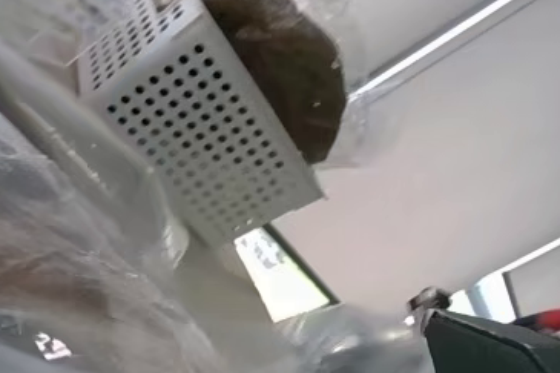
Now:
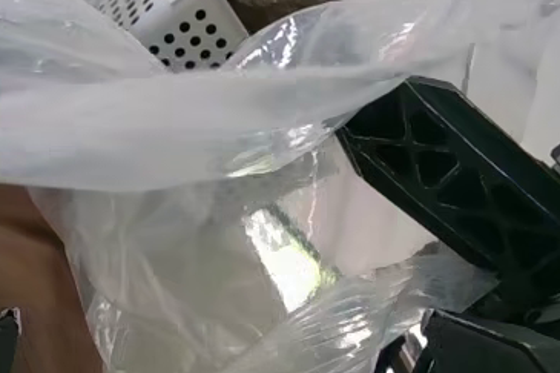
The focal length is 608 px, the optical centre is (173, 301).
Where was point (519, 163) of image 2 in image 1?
moved
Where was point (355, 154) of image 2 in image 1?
moved
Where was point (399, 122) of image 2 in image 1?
moved
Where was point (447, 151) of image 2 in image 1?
moved
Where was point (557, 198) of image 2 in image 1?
moved
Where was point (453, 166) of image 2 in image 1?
moved
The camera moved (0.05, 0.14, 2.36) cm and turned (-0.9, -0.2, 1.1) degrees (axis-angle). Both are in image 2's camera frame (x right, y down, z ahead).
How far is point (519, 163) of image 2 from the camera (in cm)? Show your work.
Match in image 1: it moved, so can't triangulate
Depth by eye ≈ 12.1 cm
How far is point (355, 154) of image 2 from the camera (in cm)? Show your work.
Match in image 1: it moved, so can't triangulate
Depth by eye ≈ 13.9 cm
